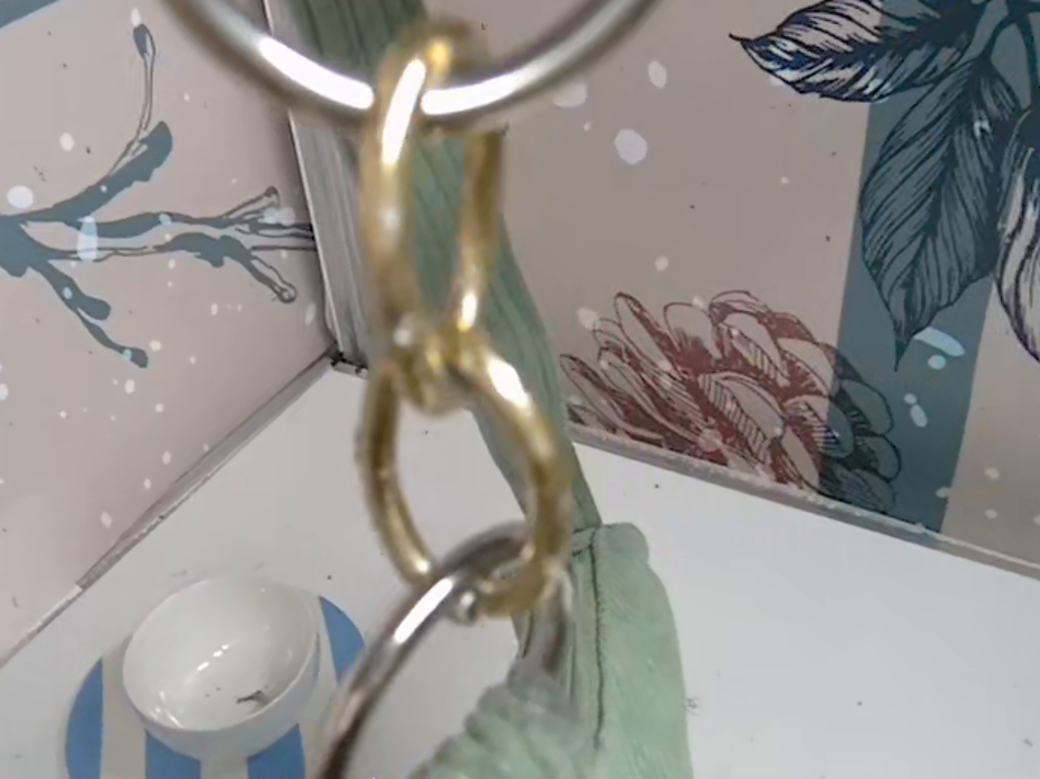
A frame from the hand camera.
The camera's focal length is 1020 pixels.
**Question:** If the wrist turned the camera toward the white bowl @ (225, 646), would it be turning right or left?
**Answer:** left

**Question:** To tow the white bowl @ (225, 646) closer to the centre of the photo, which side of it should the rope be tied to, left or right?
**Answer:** right

